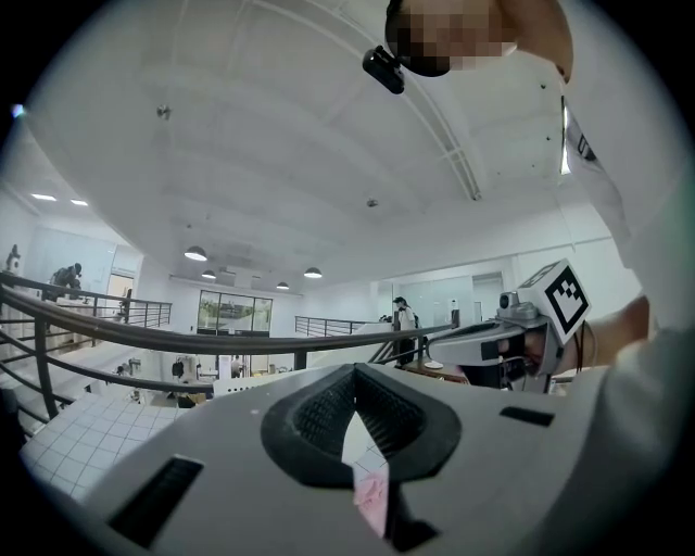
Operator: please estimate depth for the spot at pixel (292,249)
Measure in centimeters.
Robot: 545
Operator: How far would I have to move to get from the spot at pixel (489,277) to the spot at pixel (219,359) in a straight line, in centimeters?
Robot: 1150
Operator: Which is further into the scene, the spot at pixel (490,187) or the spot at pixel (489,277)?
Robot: spot at pixel (489,277)
